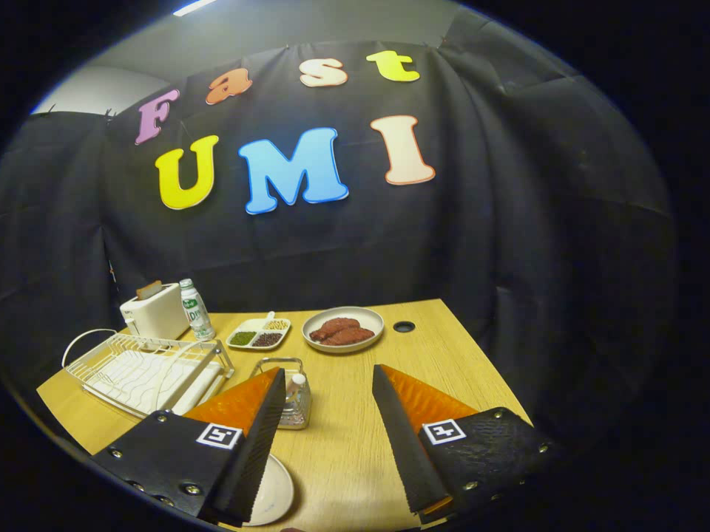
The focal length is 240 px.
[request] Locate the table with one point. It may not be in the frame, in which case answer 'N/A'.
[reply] (361, 442)
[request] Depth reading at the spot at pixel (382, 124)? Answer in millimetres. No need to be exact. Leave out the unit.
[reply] 682
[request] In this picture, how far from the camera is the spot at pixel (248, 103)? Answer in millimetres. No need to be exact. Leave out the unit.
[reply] 644
